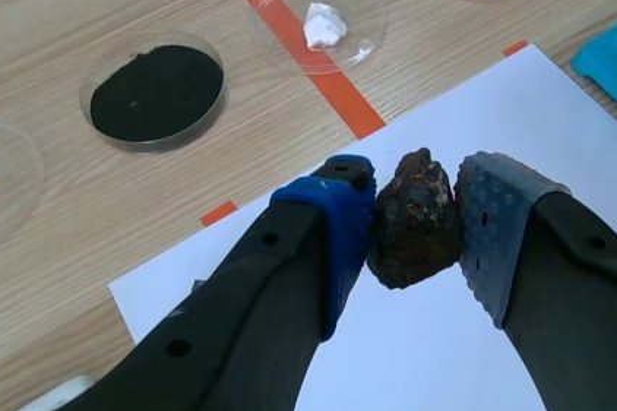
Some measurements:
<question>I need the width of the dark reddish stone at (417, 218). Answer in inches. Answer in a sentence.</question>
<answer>The physical width of the dark reddish stone at (417, 218) comes out to 0.8 inches.</answer>
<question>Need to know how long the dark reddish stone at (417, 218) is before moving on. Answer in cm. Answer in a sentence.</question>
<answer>At full length, the dark reddish stone at (417, 218) measures close to 3.2 centimeters.</answer>
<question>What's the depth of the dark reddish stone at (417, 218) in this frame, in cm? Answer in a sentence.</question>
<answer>The camera is separated from the dark reddish stone at (417, 218) by 13.2 centimeters.</answer>
